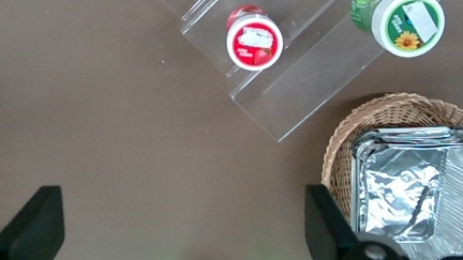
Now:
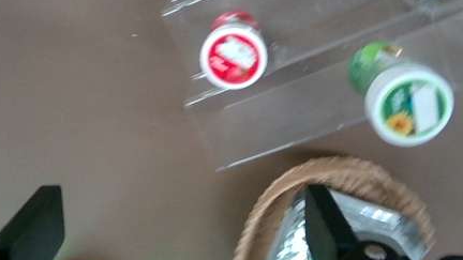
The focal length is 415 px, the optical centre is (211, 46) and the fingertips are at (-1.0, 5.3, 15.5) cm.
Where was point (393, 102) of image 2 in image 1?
[394, 26]
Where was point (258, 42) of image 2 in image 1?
[269, 23]
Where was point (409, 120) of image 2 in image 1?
[413, 35]
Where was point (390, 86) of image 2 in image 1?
[386, 14]
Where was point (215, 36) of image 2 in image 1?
[233, 33]
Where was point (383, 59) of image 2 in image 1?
out of view
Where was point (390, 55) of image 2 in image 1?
out of view
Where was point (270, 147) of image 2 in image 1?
[313, 106]
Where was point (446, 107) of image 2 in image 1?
[438, 13]
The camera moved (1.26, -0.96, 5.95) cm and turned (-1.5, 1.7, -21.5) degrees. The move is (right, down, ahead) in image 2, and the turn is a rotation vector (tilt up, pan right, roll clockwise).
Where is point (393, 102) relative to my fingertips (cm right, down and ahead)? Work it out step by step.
In image 1: (394, 26)
Lens distortion: small
Corrected for the turn = (394, 26) rotated by (1.5, -1.7, 21.5) degrees = (376, 81)
Parallax in y = 81 - 102 = -21 px
Pixels from centre = 81 - 46 = 35 px
Depth = (focal length × move down - pixels from centre × move ahead) / parallax = (415 × (-0.96) - 35 × 5.95) / (-21) = (-398.4 - 208.25) / (-21) = -606.65 / (-21) = 28.9 cm
Right of the camera = (x - centre x) × depth / focal length = (393 - 211) × 28.9 / 415 = 12.7 cm
Down from the camera = (y - centre y) × depth / focal length = (102 - 46) × 28.9 / 415 = 3.9 cm
From the fingertips = (right, down, depth) - fingertips = (12.7, 3.9, 28.9) - (-1.0, 5.3, 15.5) = (13.7, -1.4, 13.4) cm
Between the fingers? no
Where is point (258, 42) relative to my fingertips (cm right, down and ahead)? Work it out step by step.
In image 1: (269, 23)
Lens distortion: small, but the point shifts too little to triangulate reliably
Estimated depth ≈ 34.3 cm
Right of the camera = (x - centre x) × depth / focal length = (258 - 211) × 34.3 / 415 = 3.9 cm
Down from the camera = (y - centre y) × depth / focal length = (42 - 46) × 34.3 / 415 = -0.3 cm
From the fingertips = (right, down, depth) - fingertips = (3.9, -0.3, 34.3) - (-1.0, 5.3, 15.5) = (4.9, -5.6, 18.8) cm
Between the fingers? no
